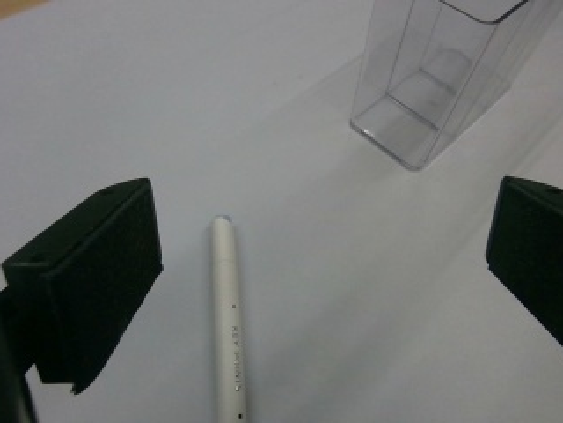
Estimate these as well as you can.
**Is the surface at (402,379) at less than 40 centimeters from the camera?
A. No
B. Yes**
B

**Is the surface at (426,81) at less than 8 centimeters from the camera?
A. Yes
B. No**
B

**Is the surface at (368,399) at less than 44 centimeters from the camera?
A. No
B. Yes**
B

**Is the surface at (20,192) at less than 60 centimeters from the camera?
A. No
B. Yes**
B

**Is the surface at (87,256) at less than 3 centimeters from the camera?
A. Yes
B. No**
B

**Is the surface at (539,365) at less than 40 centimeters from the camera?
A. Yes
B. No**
A

